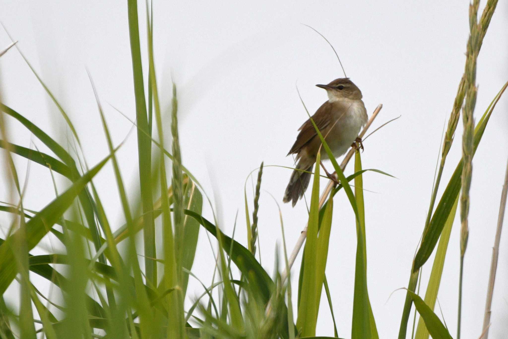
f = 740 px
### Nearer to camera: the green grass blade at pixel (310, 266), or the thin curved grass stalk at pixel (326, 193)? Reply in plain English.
Looks like the green grass blade.

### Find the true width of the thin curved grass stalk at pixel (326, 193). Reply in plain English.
About 0.2 in, judging by the image.

